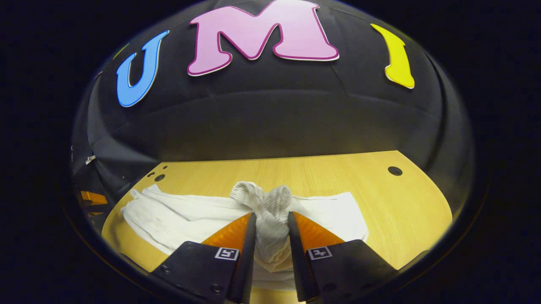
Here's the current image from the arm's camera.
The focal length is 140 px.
estimated depth of the spot at (311, 60) (inches): 9.1
estimated depth of the spot at (246, 147) (inches): 16.5
estimated depth of the spot at (320, 139) (inches): 15.1
estimated depth of the spot at (327, 182) (inches): 12.6
